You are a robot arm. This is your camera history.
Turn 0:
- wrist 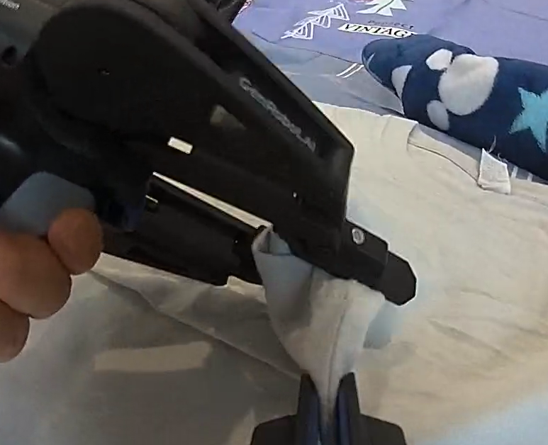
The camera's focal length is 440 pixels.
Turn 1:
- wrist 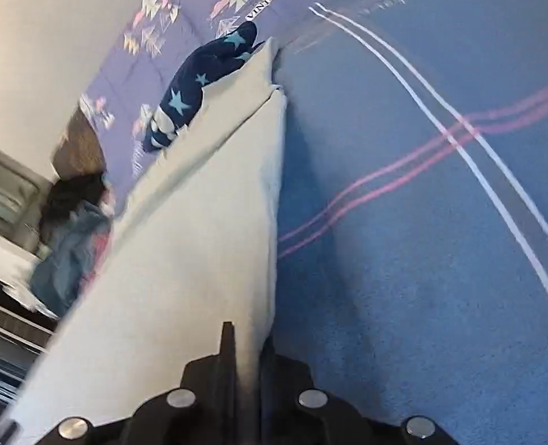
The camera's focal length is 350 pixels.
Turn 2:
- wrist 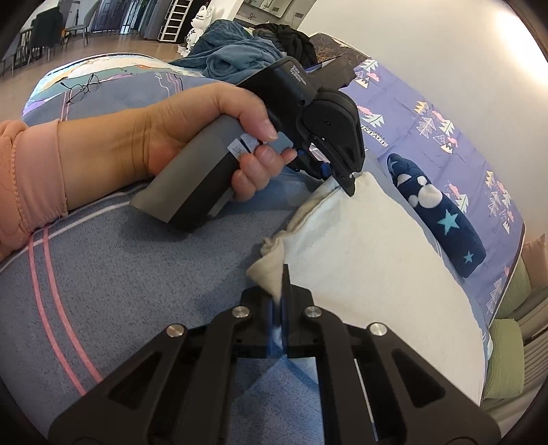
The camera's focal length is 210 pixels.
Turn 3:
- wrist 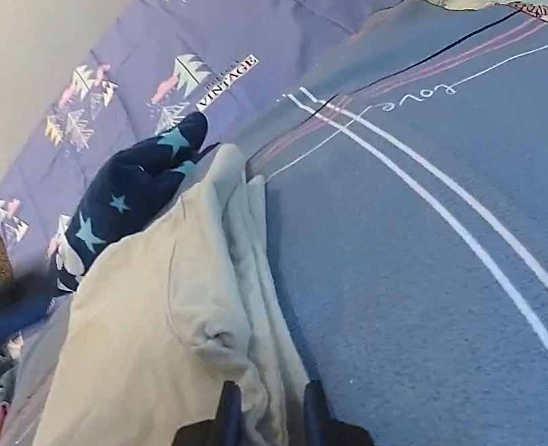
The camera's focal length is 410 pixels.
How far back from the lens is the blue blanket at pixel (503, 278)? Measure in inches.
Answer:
~5.1 in
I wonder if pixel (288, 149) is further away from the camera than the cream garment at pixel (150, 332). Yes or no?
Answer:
yes
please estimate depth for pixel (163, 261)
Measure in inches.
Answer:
~10.8 in
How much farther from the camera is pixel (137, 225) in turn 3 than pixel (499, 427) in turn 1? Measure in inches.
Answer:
15.9 in
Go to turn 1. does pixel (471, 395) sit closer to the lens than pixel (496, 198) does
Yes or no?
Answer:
yes
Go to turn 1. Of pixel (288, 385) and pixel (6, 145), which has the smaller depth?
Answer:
pixel (288, 385)
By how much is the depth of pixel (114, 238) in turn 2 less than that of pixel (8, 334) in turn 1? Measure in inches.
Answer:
127.9 in
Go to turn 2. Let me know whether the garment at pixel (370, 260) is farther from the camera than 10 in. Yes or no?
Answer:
no
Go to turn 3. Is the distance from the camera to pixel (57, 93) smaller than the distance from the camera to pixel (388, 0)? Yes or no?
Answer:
no
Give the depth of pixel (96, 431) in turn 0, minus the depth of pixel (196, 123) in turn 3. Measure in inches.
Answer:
-17.4 in
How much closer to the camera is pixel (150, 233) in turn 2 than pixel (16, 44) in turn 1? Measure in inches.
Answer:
47.5 in
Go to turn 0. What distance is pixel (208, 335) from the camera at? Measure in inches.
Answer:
~6.6 in
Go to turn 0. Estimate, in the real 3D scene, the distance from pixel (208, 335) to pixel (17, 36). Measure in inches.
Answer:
~5.1 in
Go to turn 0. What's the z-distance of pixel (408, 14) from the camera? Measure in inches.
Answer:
~31.7 in
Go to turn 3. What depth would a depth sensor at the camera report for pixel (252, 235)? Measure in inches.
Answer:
~9.0 in
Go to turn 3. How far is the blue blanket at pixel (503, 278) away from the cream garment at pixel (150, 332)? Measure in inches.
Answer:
~6.9 in
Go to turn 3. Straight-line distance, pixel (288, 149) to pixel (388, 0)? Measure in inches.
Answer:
~25.0 in
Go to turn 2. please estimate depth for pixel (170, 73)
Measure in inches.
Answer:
~19.7 in
